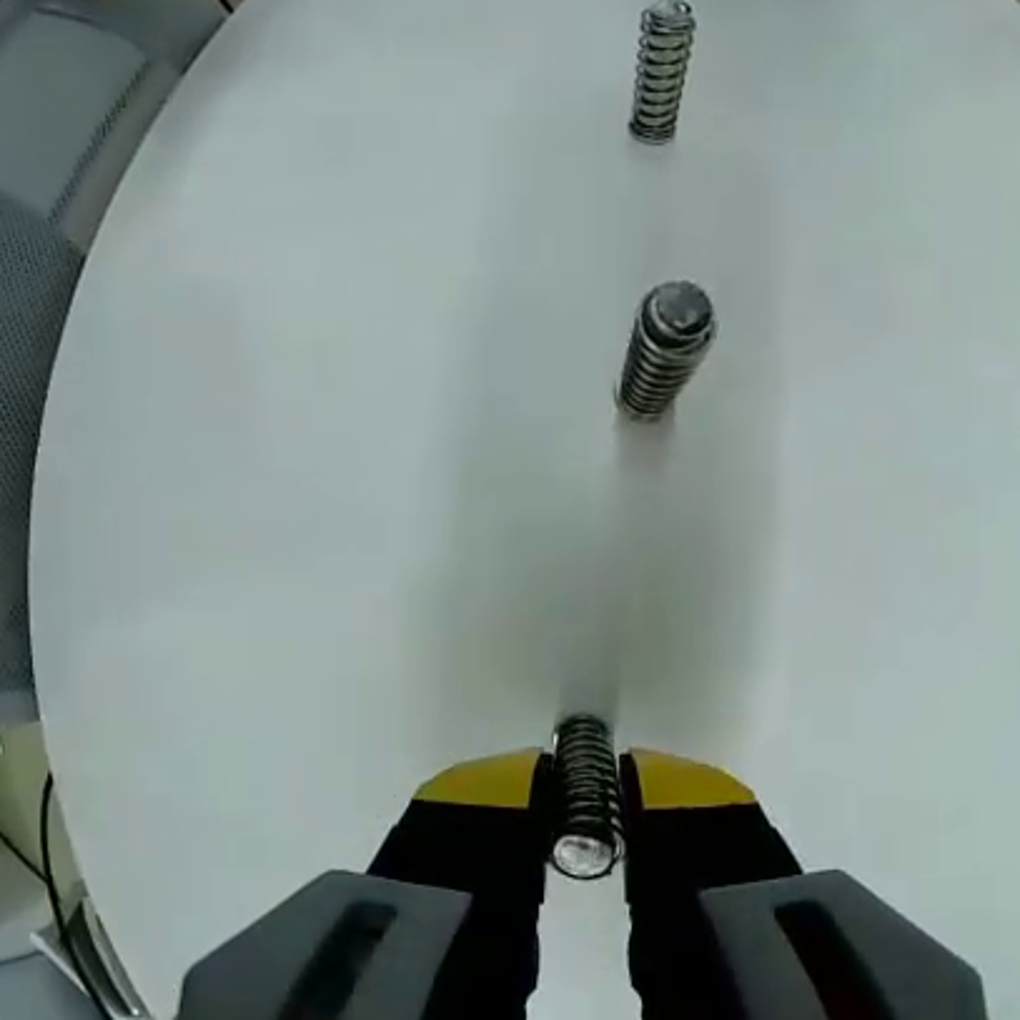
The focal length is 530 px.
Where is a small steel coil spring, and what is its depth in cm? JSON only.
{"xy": [672, 332], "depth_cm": 8.9}
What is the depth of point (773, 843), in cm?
6.8
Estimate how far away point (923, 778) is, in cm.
14.2
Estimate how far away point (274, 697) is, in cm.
14.3
